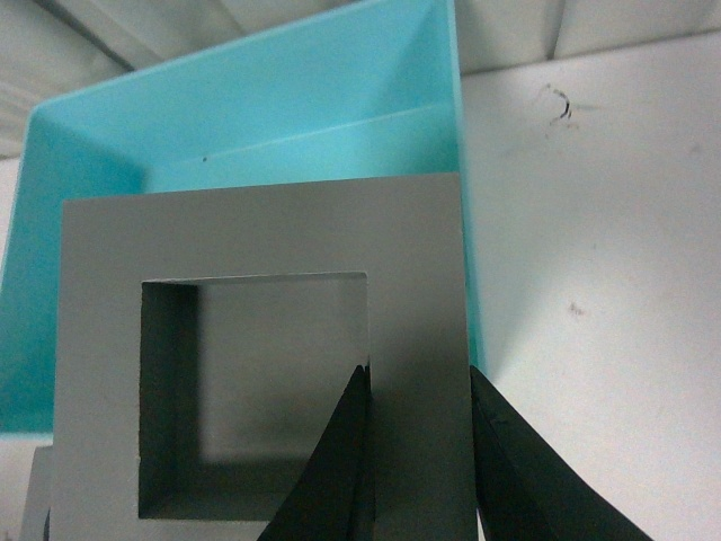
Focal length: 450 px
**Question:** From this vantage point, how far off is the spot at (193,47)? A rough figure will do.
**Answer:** 31 centimeters.

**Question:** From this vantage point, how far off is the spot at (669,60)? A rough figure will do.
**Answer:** 30 centimeters.

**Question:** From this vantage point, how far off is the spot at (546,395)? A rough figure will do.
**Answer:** 28 centimeters.

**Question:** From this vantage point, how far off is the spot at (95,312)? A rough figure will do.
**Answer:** 10 centimeters.

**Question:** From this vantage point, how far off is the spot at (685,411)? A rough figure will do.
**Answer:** 25 centimeters.

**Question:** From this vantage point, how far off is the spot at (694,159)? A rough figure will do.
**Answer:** 28 centimeters.

